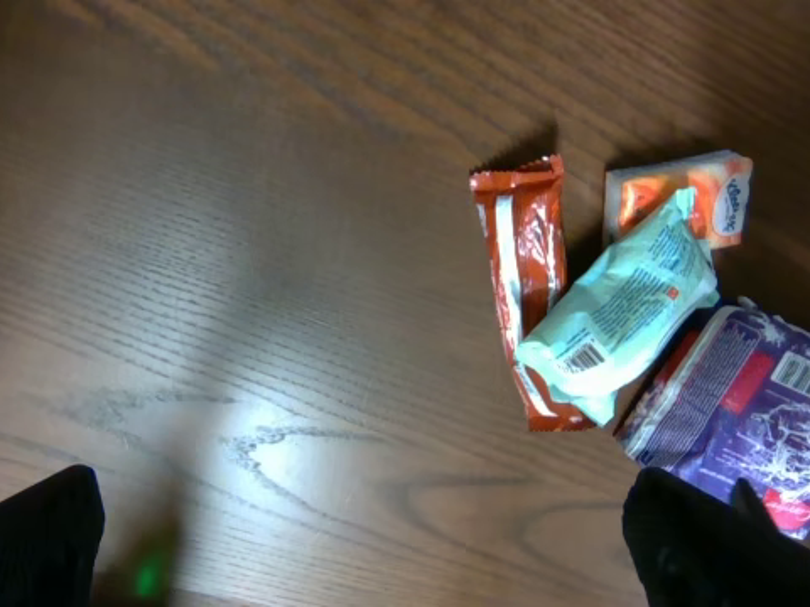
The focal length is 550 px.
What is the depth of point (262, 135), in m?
0.295
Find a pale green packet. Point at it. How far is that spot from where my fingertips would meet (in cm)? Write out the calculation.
Where the fingertips would meet: at (356, 498), depth ~ 9.5 cm
Pale green packet: at (591, 346), depth ~ 29.0 cm
Ahead = object depth - fingertip depth = 29.0 - 9.5 = 19.5 cm
Right of the fingertips ~ 12.3 cm
Down from the fingertips ~ -1.1 cm
Distance = sqrt(ahead**2 + right**2 + down**2) = sqrt(19.5**2 + 12.3**2 + (-1.1)**2) = 23.1 cm
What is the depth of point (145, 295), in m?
0.321
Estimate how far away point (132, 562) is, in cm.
38.9
